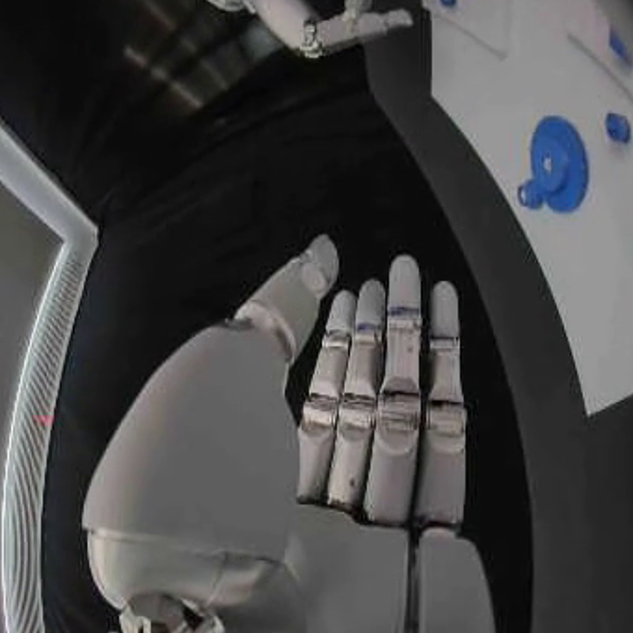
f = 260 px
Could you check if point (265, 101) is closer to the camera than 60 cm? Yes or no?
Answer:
no
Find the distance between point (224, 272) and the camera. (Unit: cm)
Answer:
86.6 cm
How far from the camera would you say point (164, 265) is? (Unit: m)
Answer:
0.988 m
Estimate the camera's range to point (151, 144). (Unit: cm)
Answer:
119.5 cm
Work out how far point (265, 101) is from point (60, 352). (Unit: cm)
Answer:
167.7 cm
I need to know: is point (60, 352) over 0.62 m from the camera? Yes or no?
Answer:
yes
